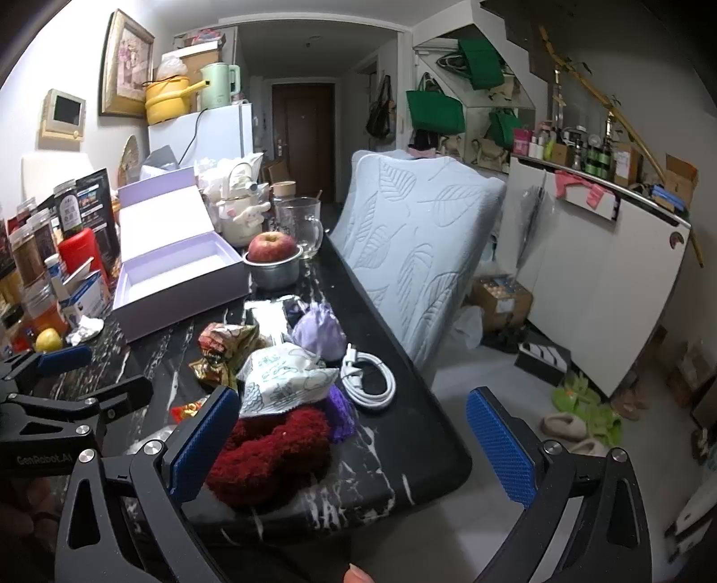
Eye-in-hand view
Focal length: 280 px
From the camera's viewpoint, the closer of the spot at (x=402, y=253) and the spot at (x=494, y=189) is the spot at (x=494, y=189).
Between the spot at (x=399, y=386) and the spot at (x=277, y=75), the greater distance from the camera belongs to the spot at (x=277, y=75).
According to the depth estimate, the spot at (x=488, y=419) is 8.6 cm from the camera.
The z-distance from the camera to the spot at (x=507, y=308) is 140.9 cm.
